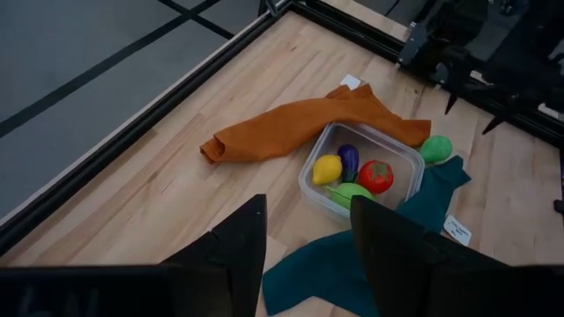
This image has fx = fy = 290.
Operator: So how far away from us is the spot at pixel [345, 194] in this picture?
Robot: Roughly 434 mm.
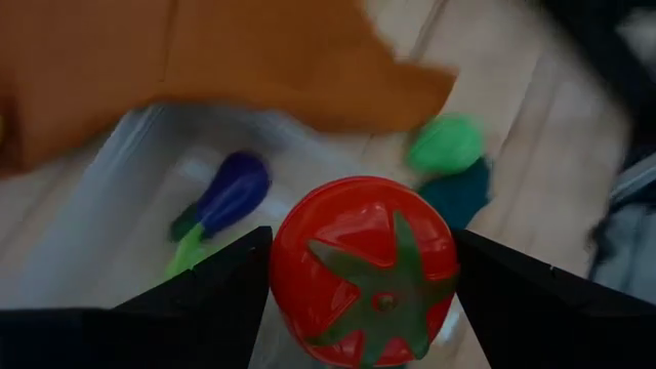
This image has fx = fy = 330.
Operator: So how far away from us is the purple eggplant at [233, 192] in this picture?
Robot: Roughly 203 mm.
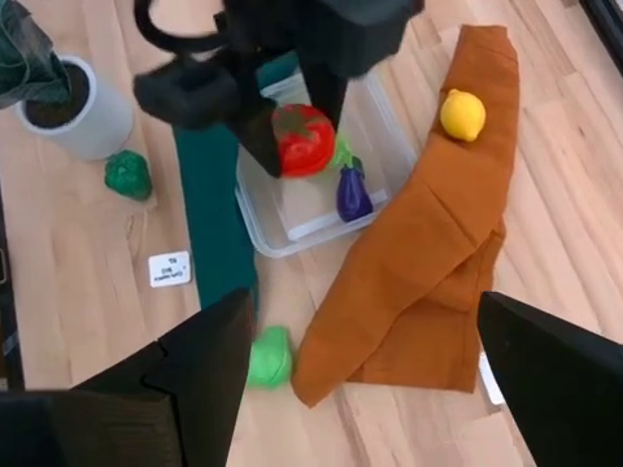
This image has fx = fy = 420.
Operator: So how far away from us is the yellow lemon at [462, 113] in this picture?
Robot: Roughly 422 mm.
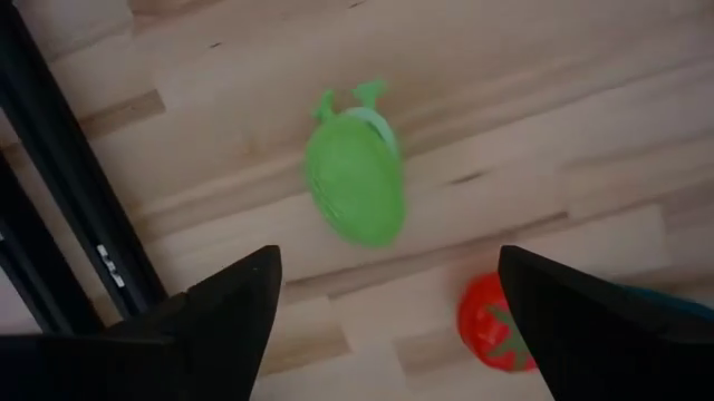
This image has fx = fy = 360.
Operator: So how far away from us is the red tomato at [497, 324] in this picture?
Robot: Roughly 185 mm.
